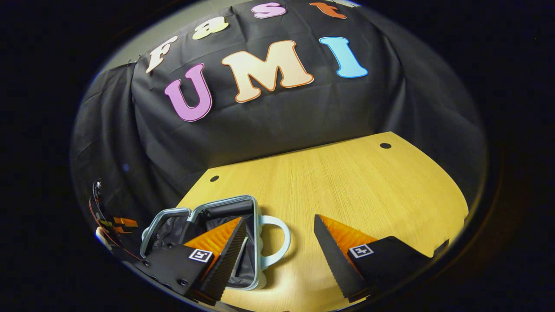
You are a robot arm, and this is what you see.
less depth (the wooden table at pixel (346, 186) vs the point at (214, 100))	The wooden table at pixel (346, 186).
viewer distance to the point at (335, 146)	0.64 m.
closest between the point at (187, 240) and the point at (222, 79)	The point at (187, 240).
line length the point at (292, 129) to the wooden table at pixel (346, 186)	0.38 m.
